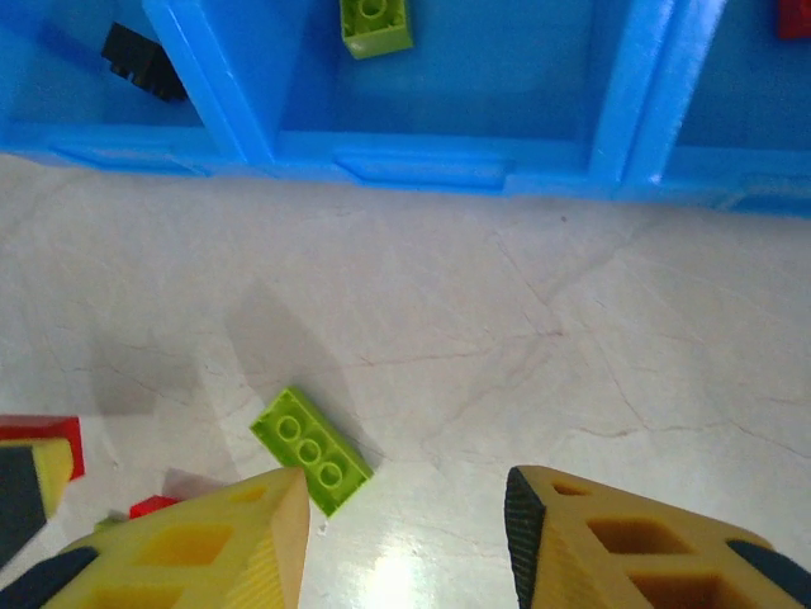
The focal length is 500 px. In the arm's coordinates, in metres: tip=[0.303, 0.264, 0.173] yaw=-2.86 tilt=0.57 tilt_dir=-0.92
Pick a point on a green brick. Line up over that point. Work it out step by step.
Green brick: at (292, 428)
Where the gripper would land: (478, 398)
Error right in the picture: about -0.097 m
Error up in the picture: about -0.017 m
Picture right, in the arm's axes = (cos(yaw), sin(yaw)) = (cos(-2.86), sin(-2.86)) = (-0.961, -0.278)
Picture up, in the arm's axes = (-sin(yaw), cos(yaw)) = (0.278, -0.961)
Move = error right * picture right + error up * picture up = -0.097 * (-0.961, -0.278) + (-0.017) * (0.278, -0.961) = (0.088, 0.043) m
New position = tip + move = (0.303, 0.264) + (0.088, 0.043) = (0.391, 0.307) m
Length of the move = sqrt(0.088^2 + 0.043^2) = 0.098 m
Lined up already (within 0.02 m)? 0.098 >= 0.02, so no
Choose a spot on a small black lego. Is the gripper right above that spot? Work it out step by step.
Small black lego: at (133, 56)
Where the gripper would land: (478, 398)
Error right in the picture: about -0.172 m
Error up in the picture: about 0.179 m
Picture right, in the arm's axes = (cos(yaw), sin(yaw)) = (cos(-2.86), sin(-2.86)) = (-0.961, -0.278)
Picture up, in the arm's axes = (-sin(yaw), cos(yaw)) = (0.278, -0.961)
Move = error right * picture right + error up * picture up = -0.172 * (-0.961, -0.278) + 0.179 * (0.278, -0.961) = (0.215, -0.124) m
New position = tip + move = (0.303, 0.264) + (0.215, -0.124) = (0.518, 0.140) m
Length of the move = sqrt(0.215^2 + (-0.124)^2) = 0.248 m
Lined up (within 0.02 m)? 0.248 >= 0.02, so no
